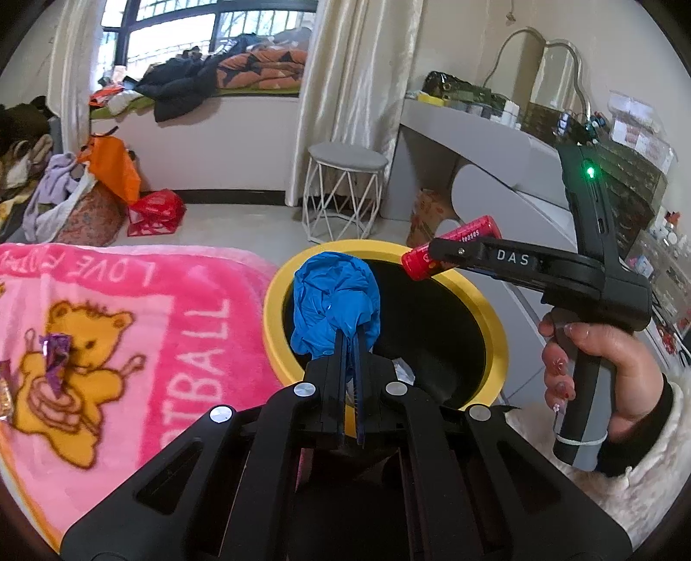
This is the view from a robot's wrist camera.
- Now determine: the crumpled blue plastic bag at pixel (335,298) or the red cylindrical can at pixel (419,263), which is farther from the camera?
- the red cylindrical can
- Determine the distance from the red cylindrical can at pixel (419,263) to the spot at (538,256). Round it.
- about 12 cm
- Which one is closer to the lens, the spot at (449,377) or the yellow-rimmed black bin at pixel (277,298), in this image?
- the yellow-rimmed black bin at pixel (277,298)
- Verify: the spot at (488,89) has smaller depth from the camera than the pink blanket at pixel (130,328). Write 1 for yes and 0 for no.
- 0
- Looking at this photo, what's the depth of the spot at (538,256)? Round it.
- about 12 cm
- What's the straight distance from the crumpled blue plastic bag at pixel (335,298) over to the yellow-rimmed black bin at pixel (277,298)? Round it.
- about 14 cm
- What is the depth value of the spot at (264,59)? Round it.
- about 95 cm
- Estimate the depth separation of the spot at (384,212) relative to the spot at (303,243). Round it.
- about 29 cm
